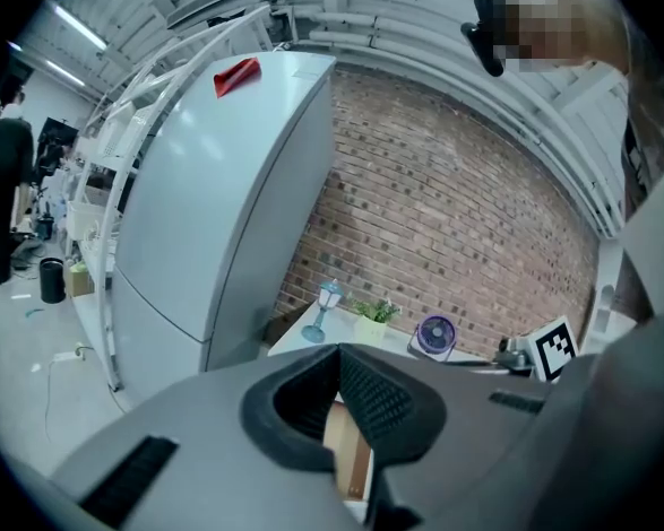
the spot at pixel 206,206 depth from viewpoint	31.5 cm
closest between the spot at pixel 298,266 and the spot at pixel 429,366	the spot at pixel 429,366
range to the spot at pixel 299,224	73.2 cm
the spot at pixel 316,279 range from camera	90.4 cm
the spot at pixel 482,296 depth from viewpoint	83.9 cm
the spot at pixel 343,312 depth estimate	85.0 cm
